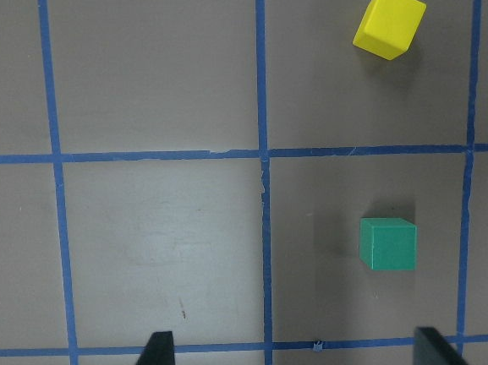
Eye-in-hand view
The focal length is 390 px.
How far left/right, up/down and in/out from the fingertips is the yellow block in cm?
right 11.8cm, then up 21.1cm, then forward 25.0cm

